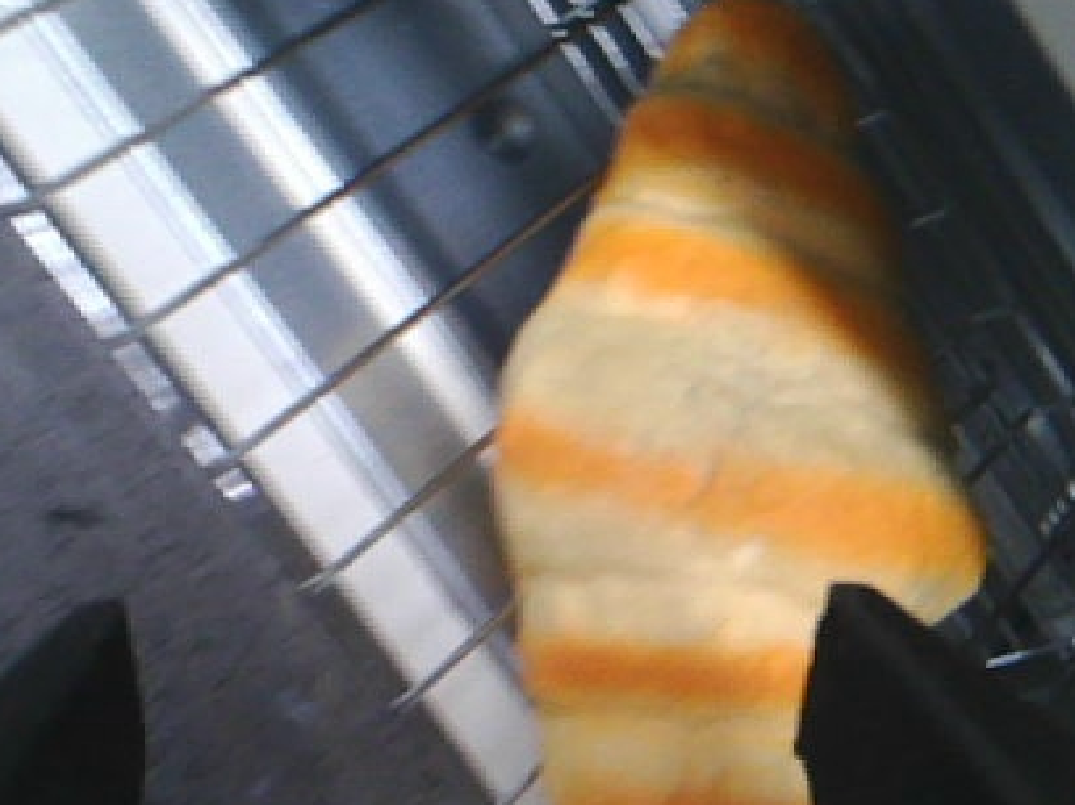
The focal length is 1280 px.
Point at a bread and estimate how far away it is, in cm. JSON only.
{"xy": [724, 451], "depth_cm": 18.5}
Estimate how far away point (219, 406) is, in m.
0.23
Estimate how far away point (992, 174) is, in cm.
32.1
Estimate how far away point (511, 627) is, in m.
0.25
